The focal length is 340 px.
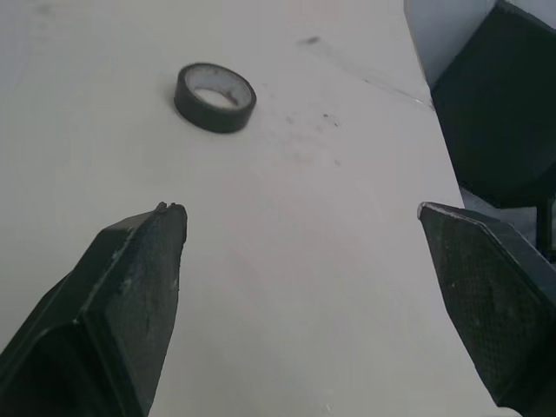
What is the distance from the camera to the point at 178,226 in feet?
0.314

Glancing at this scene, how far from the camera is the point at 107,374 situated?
55 mm

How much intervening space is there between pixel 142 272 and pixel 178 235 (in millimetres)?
30

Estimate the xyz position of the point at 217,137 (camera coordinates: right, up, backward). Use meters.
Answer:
(-0.041, 0.047, -0.225)

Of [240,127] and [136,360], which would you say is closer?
[136,360]

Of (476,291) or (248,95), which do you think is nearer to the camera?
(476,291)

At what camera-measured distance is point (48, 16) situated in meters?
0.234

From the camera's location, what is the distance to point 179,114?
22.6cm

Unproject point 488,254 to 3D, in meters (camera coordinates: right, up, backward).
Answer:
(0.042, -0.009, -0.067)

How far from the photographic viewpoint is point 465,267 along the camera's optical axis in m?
0.076

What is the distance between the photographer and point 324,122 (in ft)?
0.971

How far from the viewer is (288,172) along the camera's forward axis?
0.234 meters

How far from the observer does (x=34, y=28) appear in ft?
0.722

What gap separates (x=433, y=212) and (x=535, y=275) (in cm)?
3.5

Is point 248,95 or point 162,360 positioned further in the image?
point 248,95

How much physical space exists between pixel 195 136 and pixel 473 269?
0.183 meters

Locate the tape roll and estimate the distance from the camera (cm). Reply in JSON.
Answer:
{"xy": [215, 85], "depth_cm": 24.2}

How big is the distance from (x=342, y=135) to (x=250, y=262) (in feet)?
0.574
